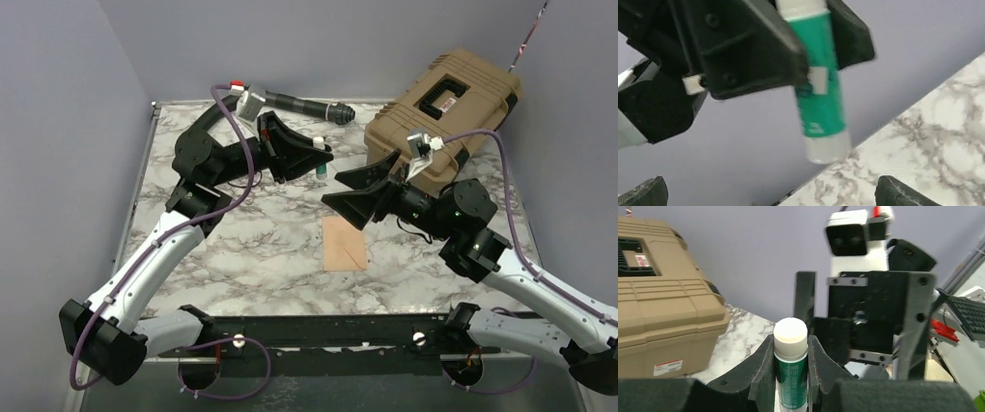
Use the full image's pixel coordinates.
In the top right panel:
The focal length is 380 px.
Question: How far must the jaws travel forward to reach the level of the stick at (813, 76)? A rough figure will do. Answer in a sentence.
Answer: The approach-axis offset between the TCP and the stick at (813, 76) is 3 cm.

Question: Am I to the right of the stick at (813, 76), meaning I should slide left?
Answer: no

